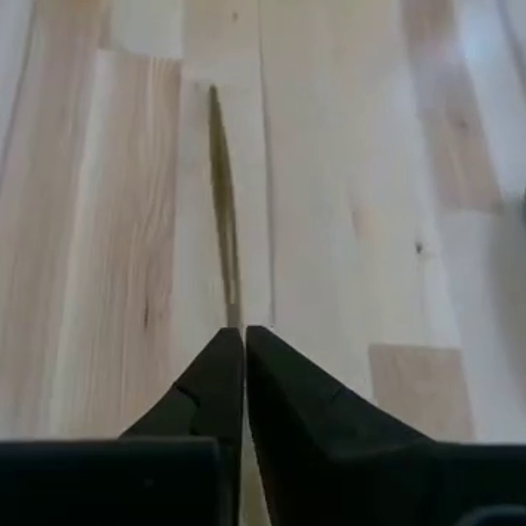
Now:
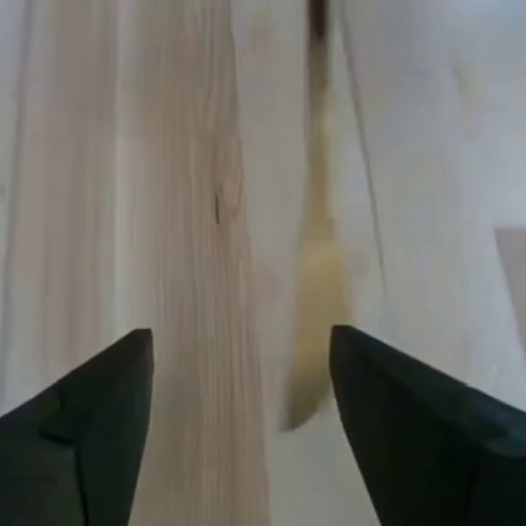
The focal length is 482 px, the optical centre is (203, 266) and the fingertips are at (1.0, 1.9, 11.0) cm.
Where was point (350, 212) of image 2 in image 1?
[254, 319]
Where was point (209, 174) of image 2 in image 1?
[143, 281]
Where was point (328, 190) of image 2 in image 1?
[239, 301]
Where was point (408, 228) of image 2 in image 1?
[299, 339]
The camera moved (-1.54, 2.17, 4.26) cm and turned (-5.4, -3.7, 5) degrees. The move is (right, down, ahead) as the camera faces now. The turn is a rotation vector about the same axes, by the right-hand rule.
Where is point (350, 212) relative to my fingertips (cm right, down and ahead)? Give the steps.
In image 1: (254, 319)
Lens distortion: small
Corrected for the turn = (254, 319) rotated by (5.4, 3.7, -5) degrees = (288, 268)
Parallax in x = 288 - 350 = -62 px
Pixels from centre = 288 - 203 = 85 px
Depth = (focal length * move right - pixels from centre * move ahead) / parallax = (482 * (-1.54) - 85 * 4.26) / (-62) = (-742.28 - 362.1) / (-62) = -1104.38 / (-62) = 17.8 cm
Right of the camera = (x - centre x) * depth / focal length = (350 - 203) * 17.8 / 482 = 5.4 cm
Down from the camera = (y - centre y) * depth / focal length = (212 - 266) * 17.8 / 482 = -2.0 cm
From the fingertips = (right, down, depth) - fingertips = (5.4, -2.0, 17.8) - (1.0, 1.9, 11.0) = (4.4, -3.9, 6.8) cm
Between the fingers? no
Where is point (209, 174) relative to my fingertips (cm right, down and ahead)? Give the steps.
In image 1: (143, 281)
Lens distortion: small
Corrected for the turn = (143, 281) rotated by (5.4, 3.7, -5) degrees = (174, 239)
Parallax in y = 239 - 174 = 65 px
Pixels from centre = 239 - 266 = -27 px
Depth = (focal length * move down - pixels from centre * move ahead) / parallax = (482 * 2.17 - (-27) * 4.26) / 65 = (1045.94 - (-115.02)) / 65 = 1160.96 / 65 = 17.9 cm
Right of the camera = (x - centre x) * depth / focal length = (209 - 203) * 17.9 / 482 = 0.2 cm
Down from the camera = (y - centre y) * depth / focal length = (174 - 266) * 17.9 / 482 = -3.4 cm
From the fingertips = (right, down, depth) - fingertips = (0.2, -3.4, 17.9) - (1.0, 1.9, 11.0) = (-0.8, -5.3, 6.9) cm
Between the fingers? no
